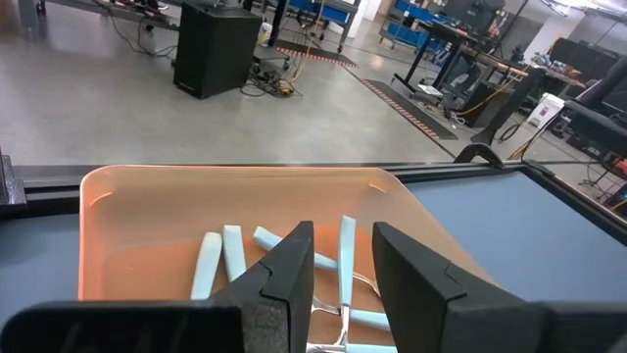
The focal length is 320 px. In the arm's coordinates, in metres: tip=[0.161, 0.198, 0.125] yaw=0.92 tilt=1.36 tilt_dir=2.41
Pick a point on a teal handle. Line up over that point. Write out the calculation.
Teal handle: at (349, 225)
Spot straight below the gripper: below the picture
Offset right in the picture ~ 0.062 m
Offset up in the picture ~ 0.151 m
Picture right, in the arm's axes = (cos(yaw), sin(yaw)) = (cos(0.92), sin(0.92)) = (0.606, 0.796)
Picture up, in the arm's axes = (-sin(yaw), cos(yaw)) = (-0.796, 0.606)
Move = offset right * picture right + offset up * picture up = 0.062 * (0.606, 0.796) + 0.151 * (-0.796, 0.606) = (-0.083, 0.141) m
Goal = tip + move = (0.161, 0.198) + (-0.083, 0.141) = (0.078, 0.339) m
Distance to move = sqrt((-0.083)**2 + 0.141**2) = 0.164 m
Lined up to begin with (within 0.02 m)? 0.164 >= 0.02, so no
